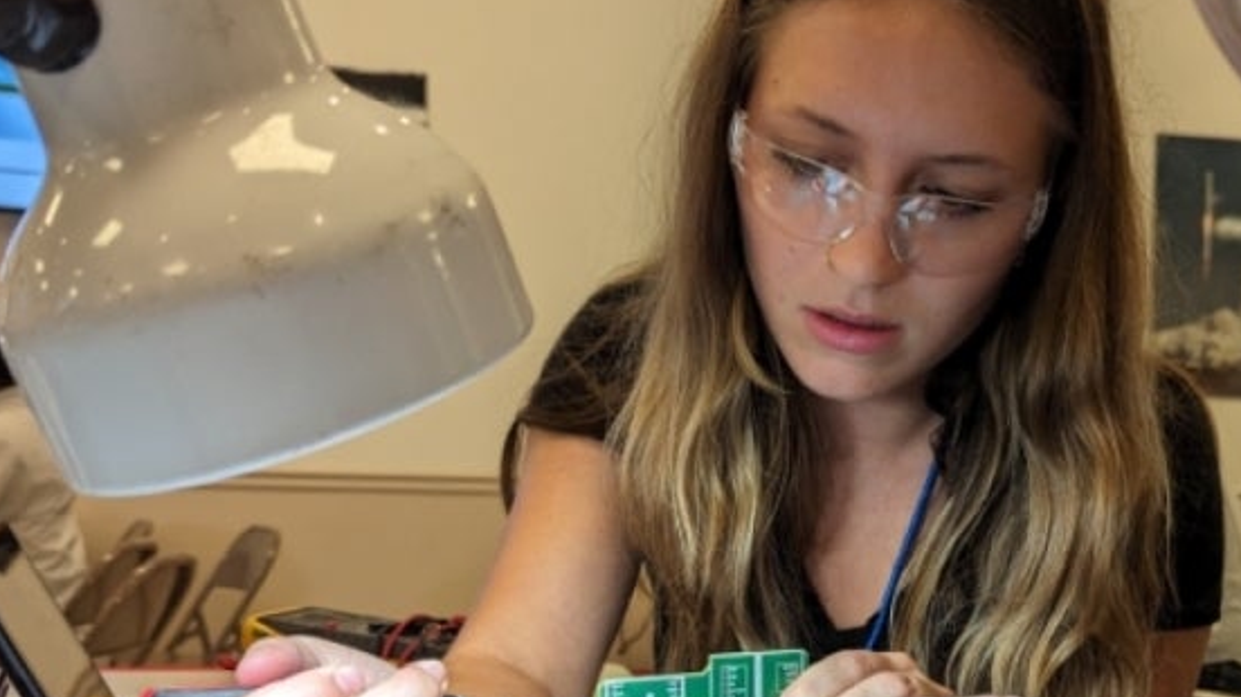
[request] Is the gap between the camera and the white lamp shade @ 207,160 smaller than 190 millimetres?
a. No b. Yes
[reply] a.
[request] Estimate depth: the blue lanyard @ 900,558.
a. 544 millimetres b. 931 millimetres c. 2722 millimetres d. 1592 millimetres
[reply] b.
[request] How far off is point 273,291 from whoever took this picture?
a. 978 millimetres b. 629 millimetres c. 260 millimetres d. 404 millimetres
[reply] d.
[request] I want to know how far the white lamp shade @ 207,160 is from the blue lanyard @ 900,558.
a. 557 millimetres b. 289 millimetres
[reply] a.
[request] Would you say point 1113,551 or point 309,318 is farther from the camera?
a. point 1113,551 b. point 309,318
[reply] a.
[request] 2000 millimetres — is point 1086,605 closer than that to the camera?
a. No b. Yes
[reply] b.
